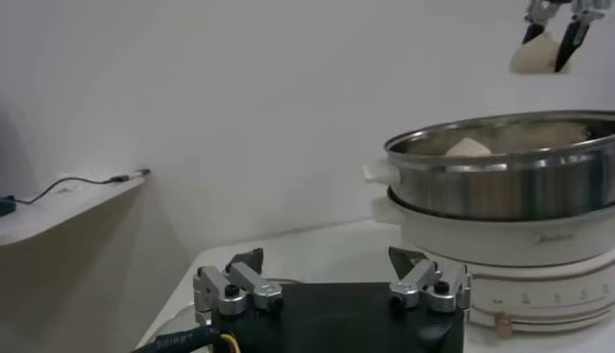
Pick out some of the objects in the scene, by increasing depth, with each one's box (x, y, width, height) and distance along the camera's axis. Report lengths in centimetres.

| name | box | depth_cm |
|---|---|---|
| stainless steel steamer pot | [364, 110, 251, 112] | 29.9 |
| white electric cooker | [372, 198, 243, 138] | 33.0 |
| white wall shelf | [0, 177, 144, 70] | 55.7 |

